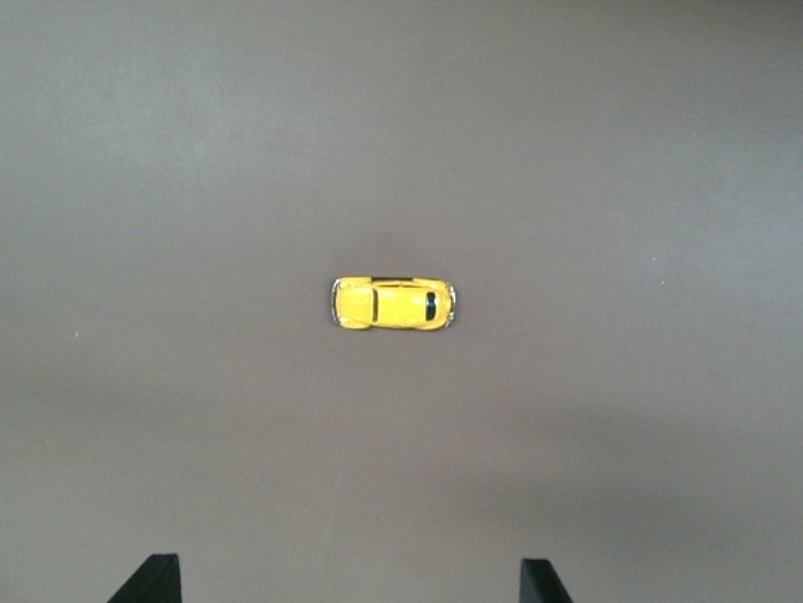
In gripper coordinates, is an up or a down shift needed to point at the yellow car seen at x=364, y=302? up
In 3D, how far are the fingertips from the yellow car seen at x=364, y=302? 364 millimeters
